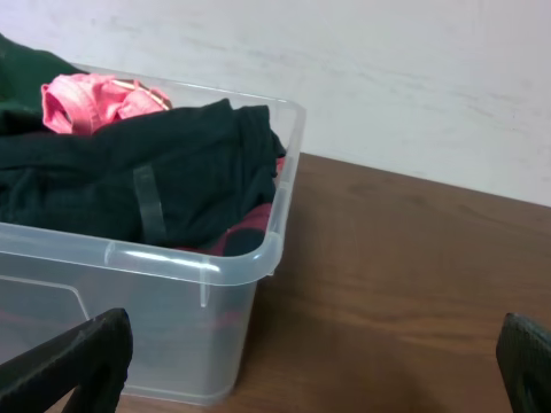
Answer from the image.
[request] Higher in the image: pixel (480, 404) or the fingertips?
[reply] the fingertips
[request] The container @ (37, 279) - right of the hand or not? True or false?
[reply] false
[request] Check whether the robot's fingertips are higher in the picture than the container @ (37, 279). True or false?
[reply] false
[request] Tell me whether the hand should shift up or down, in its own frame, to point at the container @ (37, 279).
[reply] down
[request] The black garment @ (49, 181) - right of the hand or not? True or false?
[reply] false
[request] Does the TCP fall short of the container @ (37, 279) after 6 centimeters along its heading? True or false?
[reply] true
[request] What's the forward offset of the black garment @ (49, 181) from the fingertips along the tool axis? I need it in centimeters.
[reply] approximately 14.0 centimeters
